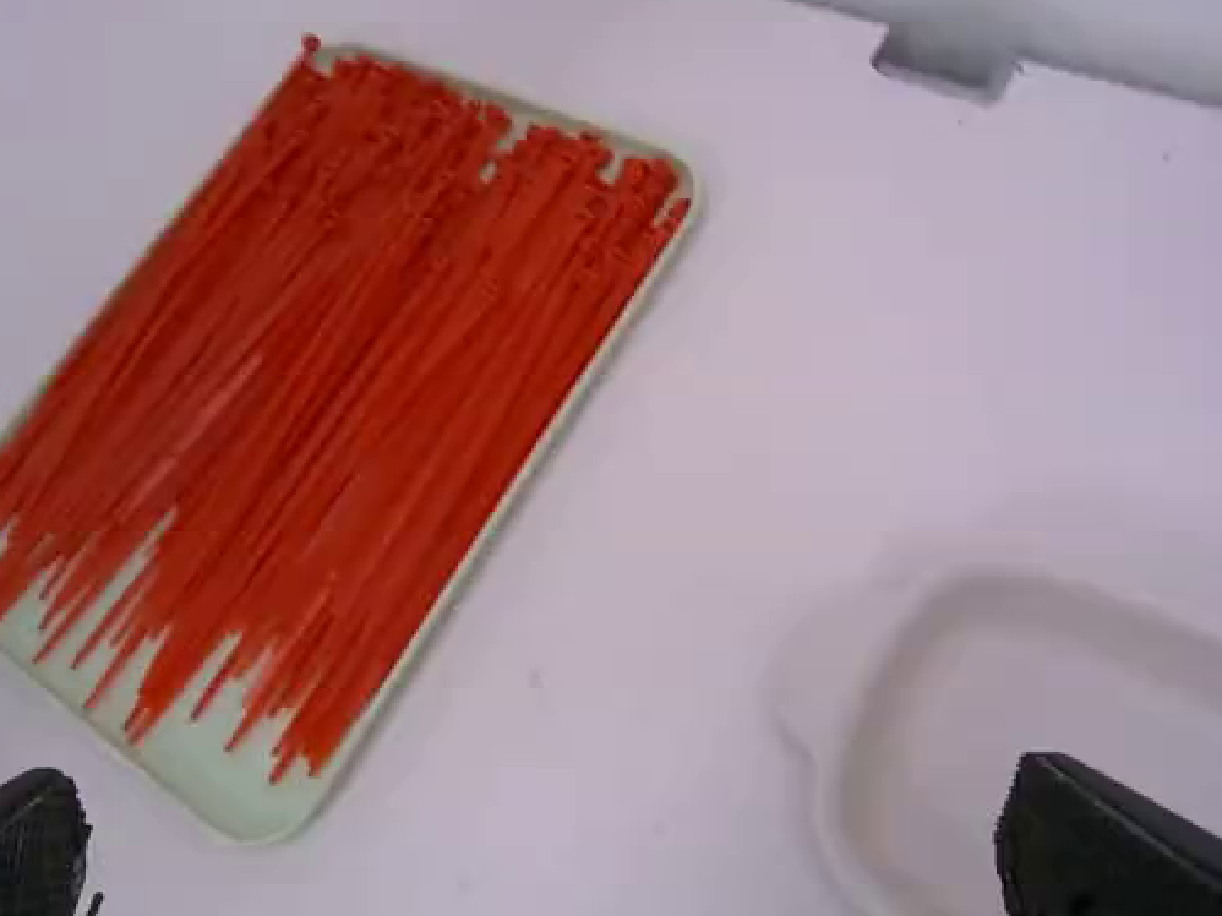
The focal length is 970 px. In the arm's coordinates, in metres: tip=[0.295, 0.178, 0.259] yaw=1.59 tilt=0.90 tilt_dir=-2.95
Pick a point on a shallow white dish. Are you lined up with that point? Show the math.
Shallow white dish: at (1090, 711)
Where the gripper would land if lowered vertically: (715, 878)
Offset right in the picture ≈ 0.140 m
Offset up in the picture ≈ 0.054 m
Picture right, in the arm's axes = (cos(yaw), sin(yaw)) = (cos(1.59), sin(1.59)) = (-0.019, 1.000)
Picture up, in the arm's axes = (-sin(yaw), cos(yaw)) = (-1.000, -0.019)
Move = offset right * picture right + offset up * picture up = 0.140 * (-0.019, 1.000) + 0.054 * (-1.000, -0.019) = (-0.057, 0.139) m
Target = tip + move = (0.295, 0.178) + (-0.057, 0.139) = (0.238, 0.317) m
Distance to move = sqrt((-0.057)^2 + 0.139^2) = 0.150 m
Lined up (within 0.02 m)? 0.150 >= 0.02, so no
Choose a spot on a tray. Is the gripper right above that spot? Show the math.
Tray: at (273, 807)
Where the gripper would land if lowered vertically: (715, 878)
Offset right in the picture ≈ -0.179 m
Offset up in the picture ≈ 0.028 m
Picture right, in the arm's axes = (cos(yaw), sin(yaw)) = (cos(1.59), sin(1.59)) = (-0.019, 1.000)
Picture up, in the arm's axes = (-sin(yaw), cos(yaw)) = (-1.000, -0.019)
Move = offset right * picture right + offset up * picture up = -0.179 * (-0.019, 1.000) + 0.028 * (-1.000, -0.019) = (-0.025, -0.180) m
Target = tip + move = (0.295, 0.178) + (-0.025, -0.180) = (0.270, -0.002) m
Distance to move = sqrt((-0.025)^2 + (-0.180)^2) = 0.182 m
Lined up (within 0.02 m)? 0.182 >= 0.02, so no
